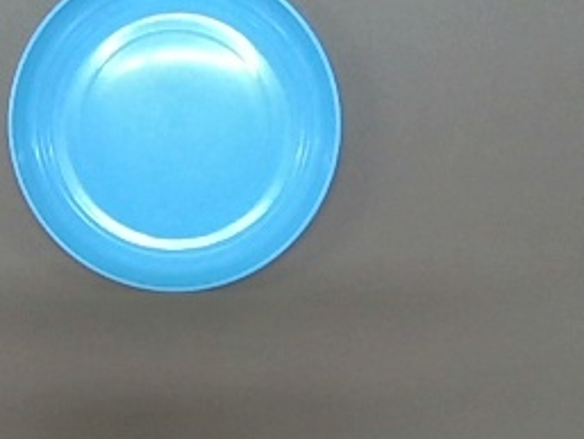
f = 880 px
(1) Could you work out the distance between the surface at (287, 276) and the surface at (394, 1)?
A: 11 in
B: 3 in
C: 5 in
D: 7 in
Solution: D
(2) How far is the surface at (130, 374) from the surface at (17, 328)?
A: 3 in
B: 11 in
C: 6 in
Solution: A
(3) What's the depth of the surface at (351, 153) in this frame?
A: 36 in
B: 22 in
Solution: B
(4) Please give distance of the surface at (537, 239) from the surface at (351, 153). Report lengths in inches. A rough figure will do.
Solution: 5 in.
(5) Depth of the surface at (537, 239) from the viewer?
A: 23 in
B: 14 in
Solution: A
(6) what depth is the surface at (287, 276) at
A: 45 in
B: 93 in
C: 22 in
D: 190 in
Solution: C
